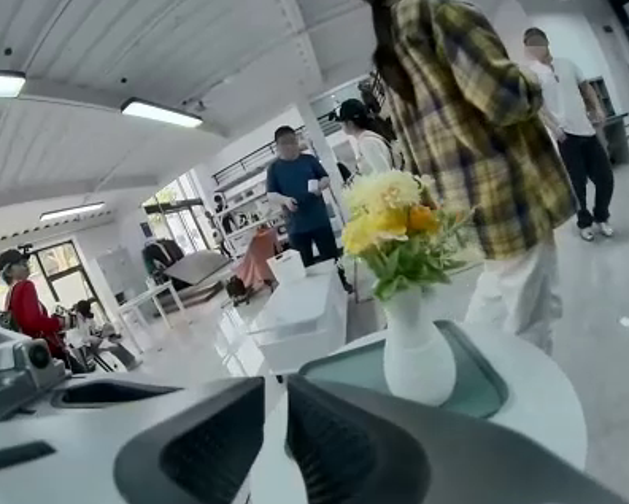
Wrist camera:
The picture puts point (134, 89) at a depth of 1.77 metres.
The actual distance between the pot at (415, 353) and point (127, 65) is close to 2.79 metres.
Of the pot at (415, 353) and point (394, 174), the one nearer the lens is point (394, 174).
Measured point to point, point (267, 59) and point (394, 174) are 3.20 metres apart.
Between point (267, 59) and point (347, 395), the one that comes first in depth is point (347, 395).
Seen from the camera, point (127, 65) lies at a depth of 1.45 metres.
The Euclidean distance from point (342, 210) to point (134, 89) measures 3.12 metres.
